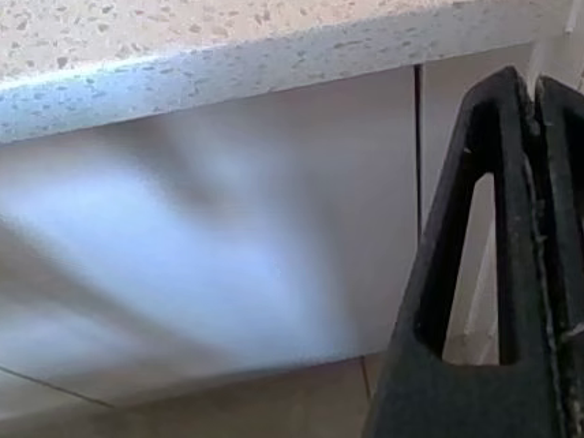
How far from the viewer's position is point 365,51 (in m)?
0.322

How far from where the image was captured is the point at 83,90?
0.324 meters

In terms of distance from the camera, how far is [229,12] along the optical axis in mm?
311

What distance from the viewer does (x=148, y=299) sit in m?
0.708

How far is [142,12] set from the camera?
31.6 cm

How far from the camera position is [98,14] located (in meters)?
0.318

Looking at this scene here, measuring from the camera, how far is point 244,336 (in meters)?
0.882

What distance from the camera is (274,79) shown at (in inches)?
13.09
